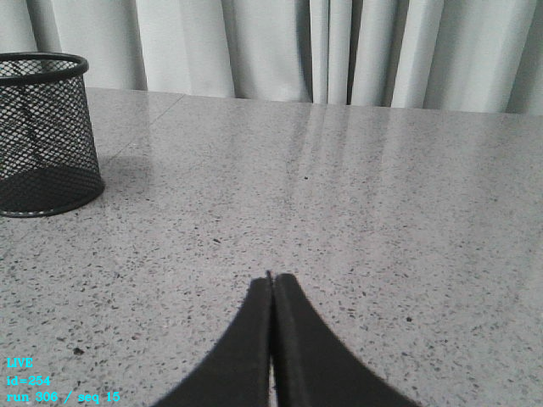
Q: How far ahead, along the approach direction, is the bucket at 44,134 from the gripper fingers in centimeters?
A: Approximately 17.0 cm.
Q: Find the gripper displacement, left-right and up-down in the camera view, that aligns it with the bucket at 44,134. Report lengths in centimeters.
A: 14.7 cm left and 1.2 cm up.
